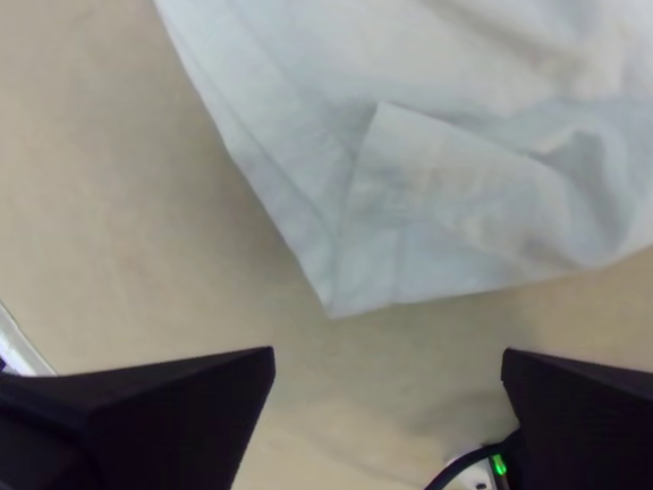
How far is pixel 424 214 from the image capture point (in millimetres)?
137

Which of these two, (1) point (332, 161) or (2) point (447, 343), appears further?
(2) point (447, 343)

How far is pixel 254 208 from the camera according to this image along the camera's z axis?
0.142 meters

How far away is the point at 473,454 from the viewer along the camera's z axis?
18.4 centimetres

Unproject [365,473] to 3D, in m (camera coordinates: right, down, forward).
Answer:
(0.020, 0.139, 0.209)

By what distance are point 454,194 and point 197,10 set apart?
11.3cm

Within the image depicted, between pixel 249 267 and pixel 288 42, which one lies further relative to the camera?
pixel 249 267

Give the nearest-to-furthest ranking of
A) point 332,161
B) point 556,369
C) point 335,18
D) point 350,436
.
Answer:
point 556,369 < point 335,18 < point 332,161 < point 350,436

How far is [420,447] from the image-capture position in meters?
0.194

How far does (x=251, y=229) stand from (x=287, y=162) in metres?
0.029

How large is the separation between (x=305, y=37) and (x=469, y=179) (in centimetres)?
7.5

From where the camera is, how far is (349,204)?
0.138 m

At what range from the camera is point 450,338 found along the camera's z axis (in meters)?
0.160

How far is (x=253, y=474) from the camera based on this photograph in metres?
0.219

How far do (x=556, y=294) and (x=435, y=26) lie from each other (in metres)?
0.119

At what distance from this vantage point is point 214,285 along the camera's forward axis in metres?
0.158

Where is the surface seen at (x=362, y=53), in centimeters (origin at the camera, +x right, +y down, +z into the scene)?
(1.0, -6.2, 11.6)

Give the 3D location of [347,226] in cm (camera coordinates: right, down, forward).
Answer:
(0.8, -0.7, 14.2)

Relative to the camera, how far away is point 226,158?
135 millimetres

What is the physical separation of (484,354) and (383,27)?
142mm

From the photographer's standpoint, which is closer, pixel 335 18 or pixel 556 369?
pixel 556 369

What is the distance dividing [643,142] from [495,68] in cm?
7.1

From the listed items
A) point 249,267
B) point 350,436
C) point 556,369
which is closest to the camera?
point 556,369
